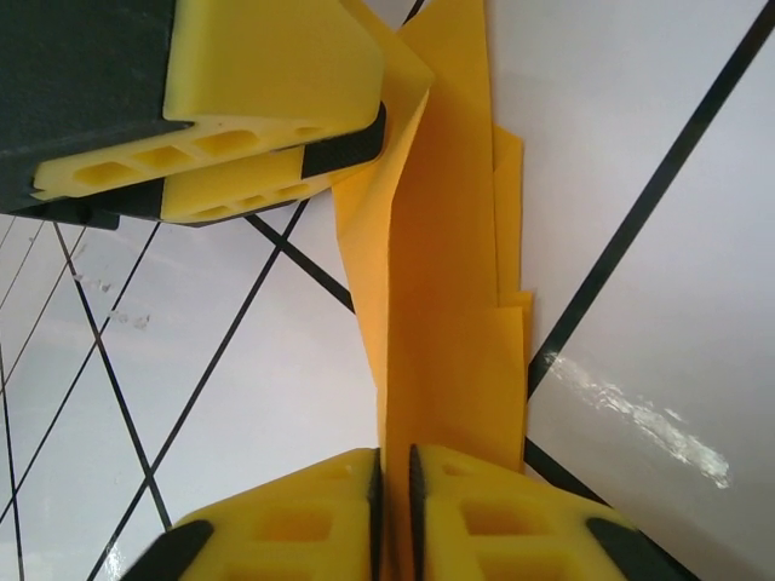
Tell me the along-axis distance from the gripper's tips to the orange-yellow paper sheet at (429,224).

44 mm.

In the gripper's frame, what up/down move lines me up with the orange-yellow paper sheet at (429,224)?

36 mm up.

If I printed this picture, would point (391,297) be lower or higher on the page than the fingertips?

Higher.

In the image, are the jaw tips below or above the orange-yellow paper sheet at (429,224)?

Below.

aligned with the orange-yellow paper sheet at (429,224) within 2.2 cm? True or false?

False.

